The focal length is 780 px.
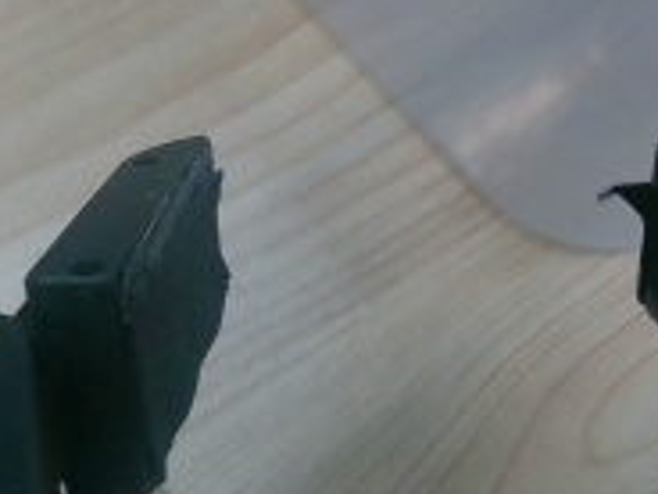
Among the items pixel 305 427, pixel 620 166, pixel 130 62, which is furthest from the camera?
pixel 130 62

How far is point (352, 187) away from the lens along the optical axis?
6.43 inches

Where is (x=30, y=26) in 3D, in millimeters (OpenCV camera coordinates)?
(-71, -53, 188)

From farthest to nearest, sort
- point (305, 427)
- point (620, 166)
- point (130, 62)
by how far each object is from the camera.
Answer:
point (130, 62)
point (620, 166)
point (305, 427)

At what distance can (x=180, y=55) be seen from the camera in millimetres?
182

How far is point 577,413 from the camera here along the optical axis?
139 mm

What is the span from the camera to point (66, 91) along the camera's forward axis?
0.587 ft

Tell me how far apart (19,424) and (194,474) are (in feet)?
0.257

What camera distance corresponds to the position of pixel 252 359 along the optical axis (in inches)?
5.81

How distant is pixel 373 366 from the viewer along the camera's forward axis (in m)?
0.145

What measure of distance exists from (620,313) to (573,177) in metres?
0.031

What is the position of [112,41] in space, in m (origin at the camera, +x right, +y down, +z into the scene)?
(-0.051, -0.049, 0.185)

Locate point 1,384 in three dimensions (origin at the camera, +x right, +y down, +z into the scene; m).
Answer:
(-0.028, 0.012, 0.069)

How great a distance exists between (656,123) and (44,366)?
138 mm

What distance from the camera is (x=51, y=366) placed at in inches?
3.10

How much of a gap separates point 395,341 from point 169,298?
0.068 metres

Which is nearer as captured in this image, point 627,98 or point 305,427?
point 305,427

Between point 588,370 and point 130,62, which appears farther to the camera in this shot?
point 130,62

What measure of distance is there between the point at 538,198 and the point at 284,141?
5.6 cm

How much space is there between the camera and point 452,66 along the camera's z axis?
17.6cm

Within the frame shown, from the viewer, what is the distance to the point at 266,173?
166mm

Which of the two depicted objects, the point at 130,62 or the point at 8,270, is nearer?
the point at 8,270
